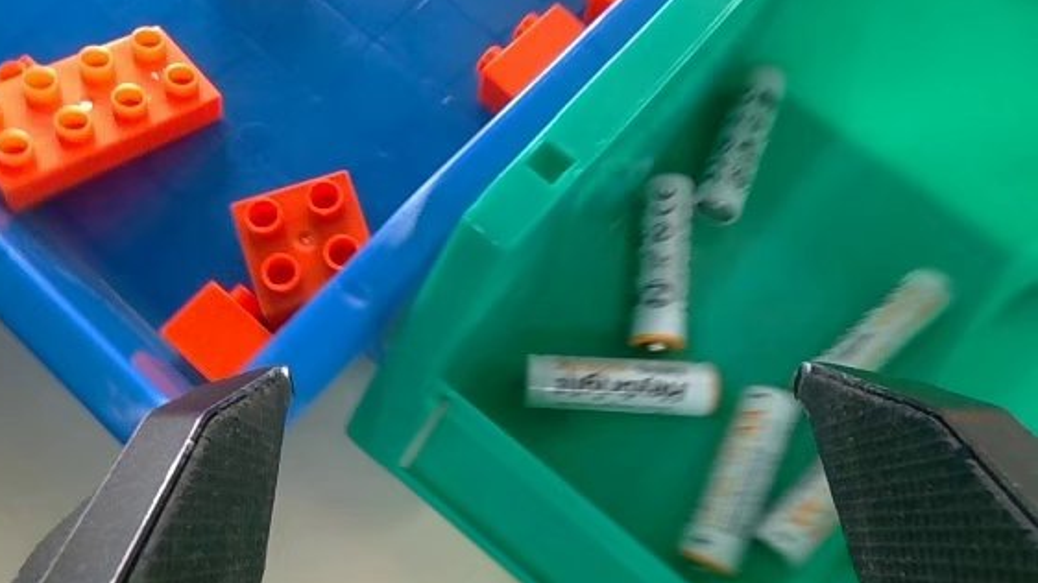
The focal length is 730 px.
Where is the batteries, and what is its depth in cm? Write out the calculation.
Position in the image: (623, 382)
Edge pixels: (528, 380), (719, 390)
Size in the image = √((719 − 528)² + (390 − 380)²) = 191 px
Physical size ≈ 5.2 cm
Distance from the camera = focal length × physical size ÷ size in the image = 730 × 5.2 ÷ 191 = 19.9 cm
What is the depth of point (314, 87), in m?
0.230
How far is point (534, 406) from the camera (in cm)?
20.4
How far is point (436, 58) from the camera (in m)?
0.237
